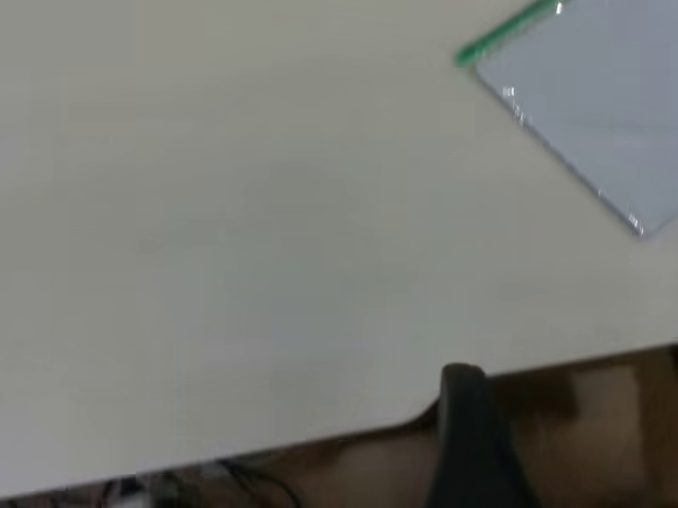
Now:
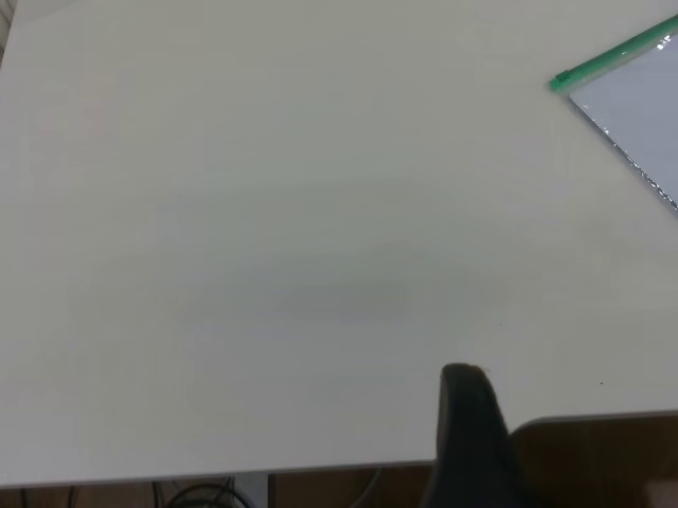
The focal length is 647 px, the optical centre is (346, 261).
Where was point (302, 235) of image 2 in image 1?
[237, 238]
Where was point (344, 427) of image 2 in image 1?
[299, 417]
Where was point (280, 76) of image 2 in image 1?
[193, 71]
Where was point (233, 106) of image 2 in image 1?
[150, 108]
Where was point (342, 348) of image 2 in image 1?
[288, 344]
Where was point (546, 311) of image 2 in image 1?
[468, 287]
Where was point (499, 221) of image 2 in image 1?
[420, 205]
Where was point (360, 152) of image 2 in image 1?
[283, 147]
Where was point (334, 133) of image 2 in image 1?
[255, 129]
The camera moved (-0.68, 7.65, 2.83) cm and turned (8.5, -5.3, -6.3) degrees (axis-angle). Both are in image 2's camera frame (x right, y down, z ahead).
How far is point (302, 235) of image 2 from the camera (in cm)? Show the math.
Match in image 1: (237, 238)
Lens distortion: small
With the camera's turn undone = (237, 238) rotated by (-8.5, 5.3, 6.3) degrees = (295, 325)
Parallax in y = 325 - 235 = 90 px
Pixels from centre = 325 - 261 = 64 px
Depth = (focal length * move down - pixels from centre * move ahead) / parallax = (647 * 7.65 - 64 * 2.83) / 90 = (4949.55 - 181.12) / 90 = 4768.43 / 90 = 53.0 cm
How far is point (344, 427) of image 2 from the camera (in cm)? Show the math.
Match in image 1: (299, 417)
Lens distortion: small
With the camera's turn undone = (299, 417) rotated by (-8.5, 5.3, 6.3) degrees = (335, 519)
Parallax in y = 519 - 427 = 92 px
Pixels from centre = 519 - 261 = 258 px
Depth = (focal length * move down - pixels from centre * move ahead) / parallax = (647 * 7.65 - 258 * 2.83) / 92 = (4949.55 - 730.14) / 92 = 4219.41 / 92 = 45.9 cm
